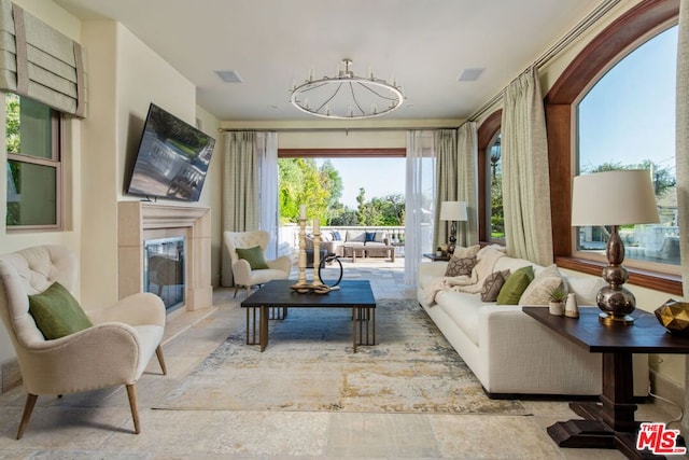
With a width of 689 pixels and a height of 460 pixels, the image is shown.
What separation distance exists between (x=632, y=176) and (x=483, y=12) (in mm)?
1806

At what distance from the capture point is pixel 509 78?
172 inches

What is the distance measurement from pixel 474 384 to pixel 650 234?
1.61 metres

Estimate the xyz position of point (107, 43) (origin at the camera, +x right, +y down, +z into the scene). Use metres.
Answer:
(-1.92, -1.51, 3.17)

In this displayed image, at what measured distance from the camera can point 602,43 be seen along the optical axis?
290 centimetres

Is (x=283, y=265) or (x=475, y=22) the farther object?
(x=283, y=265)

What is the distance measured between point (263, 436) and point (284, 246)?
5.82m

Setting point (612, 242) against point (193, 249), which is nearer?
point (612, 242)

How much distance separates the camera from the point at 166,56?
3799mm

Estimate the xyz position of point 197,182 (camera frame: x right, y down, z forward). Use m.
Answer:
(-1.69, -0.55, 4.52)

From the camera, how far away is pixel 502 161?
14.0 feet

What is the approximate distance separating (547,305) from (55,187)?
3.65 metres

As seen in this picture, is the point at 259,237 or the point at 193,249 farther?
the point at 259,237

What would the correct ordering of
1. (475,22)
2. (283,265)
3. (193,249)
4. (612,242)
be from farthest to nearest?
(283,265)
(193,249)
(475,22)
(612,242)

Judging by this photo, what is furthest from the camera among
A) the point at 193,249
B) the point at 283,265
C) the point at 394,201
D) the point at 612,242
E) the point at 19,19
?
the point at 394,201

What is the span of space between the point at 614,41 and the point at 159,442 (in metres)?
3.87

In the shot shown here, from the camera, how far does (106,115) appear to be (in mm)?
3193

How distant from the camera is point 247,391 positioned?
2.47 m

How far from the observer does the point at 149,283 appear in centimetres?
377

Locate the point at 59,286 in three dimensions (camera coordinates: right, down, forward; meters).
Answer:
(-1.65, 0.33, 2.28)

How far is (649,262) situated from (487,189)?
3.29 m

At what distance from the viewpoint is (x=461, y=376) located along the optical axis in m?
2.71

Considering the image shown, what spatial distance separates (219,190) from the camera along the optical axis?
6.20m
